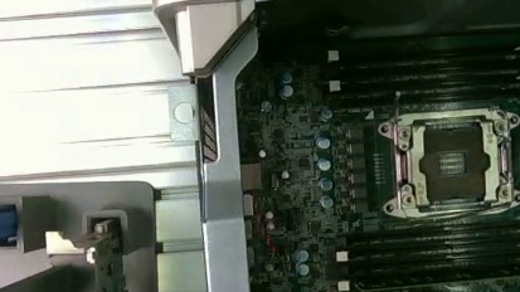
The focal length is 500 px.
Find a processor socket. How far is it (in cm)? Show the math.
Location: (452, 160)
Endpoints: (394, 167), (511, 159)
Span in pixels = √((511 − 394)² + (167 − 159)²) = 117 px
True span ≈ 8.4 cm
Depth = focal length × true span / span in pixels = 500 × 8.4 / 117 = 35.9 cm
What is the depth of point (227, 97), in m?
0.214
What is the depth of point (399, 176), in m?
0.343
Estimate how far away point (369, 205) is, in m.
0.348
